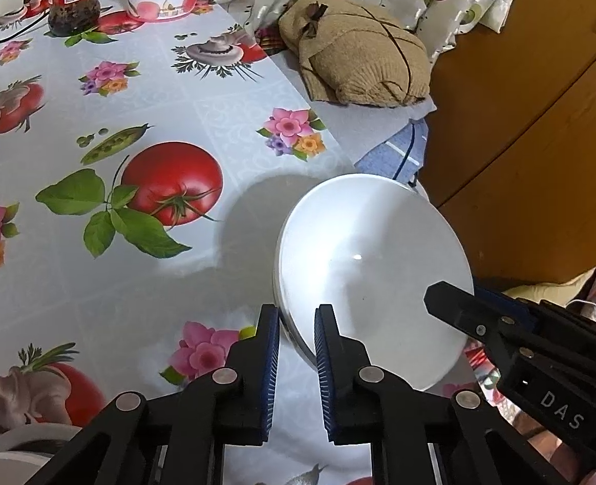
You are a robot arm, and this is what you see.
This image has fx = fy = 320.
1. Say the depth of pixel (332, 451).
About 15.2 centimetres.
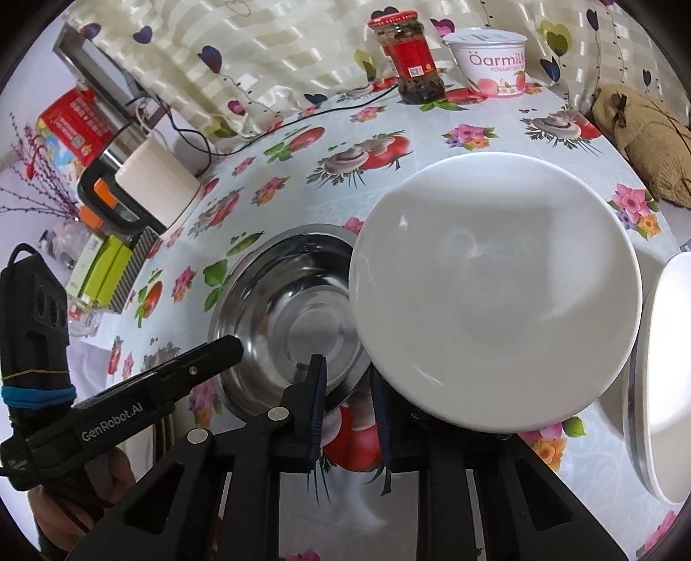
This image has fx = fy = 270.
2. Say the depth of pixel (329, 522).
About 11.4 centimetres.
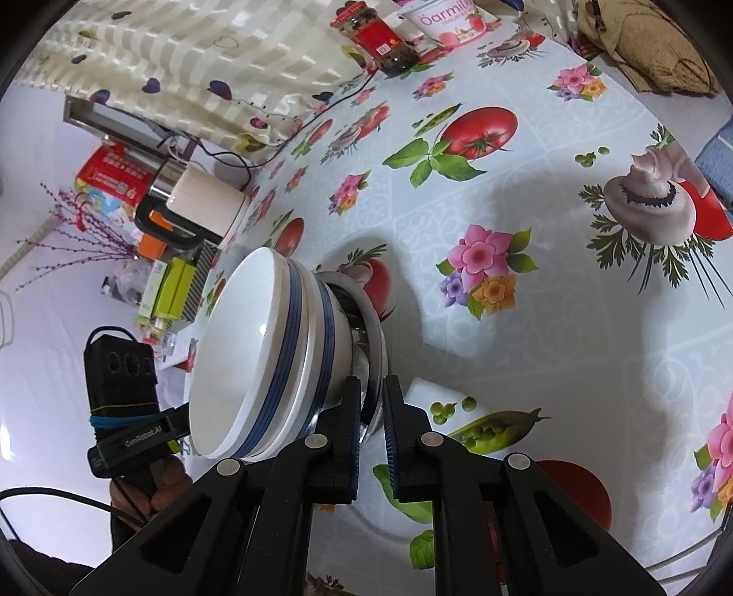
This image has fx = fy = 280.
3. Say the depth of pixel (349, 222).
About 24.7 centimetres.
